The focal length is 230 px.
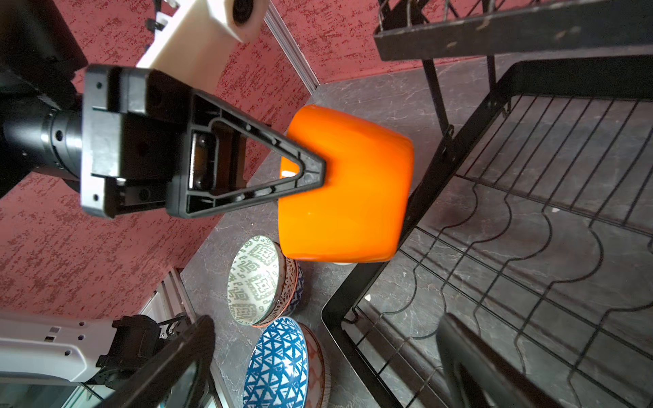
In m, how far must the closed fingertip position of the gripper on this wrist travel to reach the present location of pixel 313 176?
0.071

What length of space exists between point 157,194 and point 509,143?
16.22 inches

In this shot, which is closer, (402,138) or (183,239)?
(402,138)

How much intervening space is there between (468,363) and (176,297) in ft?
2.253

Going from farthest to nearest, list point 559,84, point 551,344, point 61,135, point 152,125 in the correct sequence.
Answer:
point 559,84, point 551,344, point 61,135, point 152,125

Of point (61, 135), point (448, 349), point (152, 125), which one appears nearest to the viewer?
point (448, 349)

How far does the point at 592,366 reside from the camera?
0.190 metres

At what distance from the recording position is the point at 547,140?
0.296 m

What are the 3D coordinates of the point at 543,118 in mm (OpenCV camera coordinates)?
(305, -102, 315)

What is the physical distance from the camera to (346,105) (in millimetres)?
632

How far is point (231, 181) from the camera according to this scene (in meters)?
0.150

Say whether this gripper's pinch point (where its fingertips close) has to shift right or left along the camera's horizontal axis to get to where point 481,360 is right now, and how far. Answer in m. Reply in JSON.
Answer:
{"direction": "right", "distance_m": 0.048}

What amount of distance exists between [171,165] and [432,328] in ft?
0.972

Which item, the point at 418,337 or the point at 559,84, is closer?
the point at 418,337

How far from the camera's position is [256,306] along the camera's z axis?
362 mm

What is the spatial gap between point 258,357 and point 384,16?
365 millimetres

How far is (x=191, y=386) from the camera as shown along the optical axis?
3.24 inches

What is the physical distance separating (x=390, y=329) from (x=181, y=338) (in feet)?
0.880

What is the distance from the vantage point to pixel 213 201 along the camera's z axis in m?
0.129

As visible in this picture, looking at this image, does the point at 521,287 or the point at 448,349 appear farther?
the point at 521,287

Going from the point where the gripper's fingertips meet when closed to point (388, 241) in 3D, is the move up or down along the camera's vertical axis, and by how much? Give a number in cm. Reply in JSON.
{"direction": "up", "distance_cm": 2.5}

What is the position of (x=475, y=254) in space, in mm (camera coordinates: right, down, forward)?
(187, 64, 279)

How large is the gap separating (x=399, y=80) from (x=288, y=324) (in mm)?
550

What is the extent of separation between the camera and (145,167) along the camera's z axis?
4.43 inches

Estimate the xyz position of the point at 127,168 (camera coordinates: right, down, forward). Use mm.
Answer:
(-89, -13, 105)

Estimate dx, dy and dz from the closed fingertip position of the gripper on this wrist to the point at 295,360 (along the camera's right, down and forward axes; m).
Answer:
(-0.035, 0.148, 0.206)

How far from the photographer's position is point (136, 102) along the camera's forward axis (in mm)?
100
